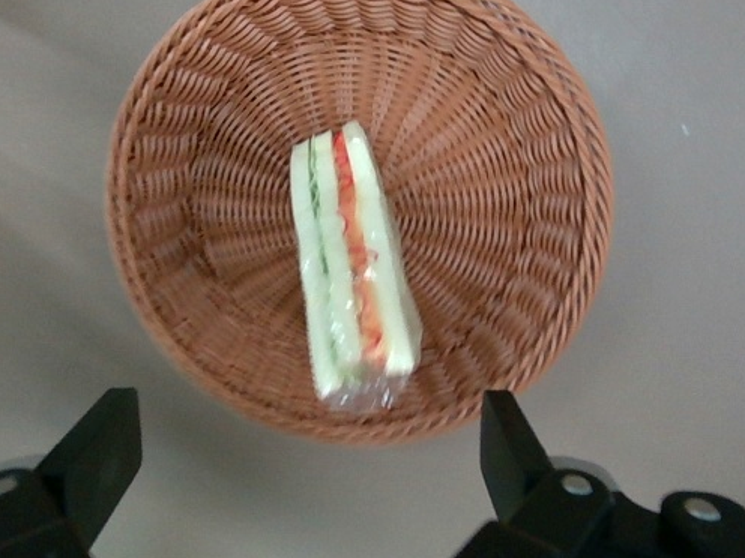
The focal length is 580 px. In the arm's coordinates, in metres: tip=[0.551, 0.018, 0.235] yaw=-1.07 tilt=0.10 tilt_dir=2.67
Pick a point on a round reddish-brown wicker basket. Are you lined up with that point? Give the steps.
Round reddish-brown wicker basket: at (505, 98)
Spot straight below the gripper: (355, 251)
Error right in the picture ≈ 0.086 m
Error up in the picture ≈ 0.076 m
Picture right, in the arm's axes = (cos(yaw), sin(yaw)) = (cos(-1.07), sin(-1.07)) = (0.480, -0.877)
Picture up, in the arm's axes = (-sin(yaw), cos(yaw)) = (0.877, 0.480)
Move = error right · picture right + error up · picture up = 0.086 · (0.480, -0.877) + 0.076 · (0.877, 0.480) = (0.108, -0.039) m
Goal = tip + move = (0.551, 0.018) + (0.108, -0.039) = (0.659, -0.021) m
Length of the move = √(0.108² + (-0.039)²) = 0.115 m
Lined up (within 0.02 m)? 0.115 ≥ 0.02, so no
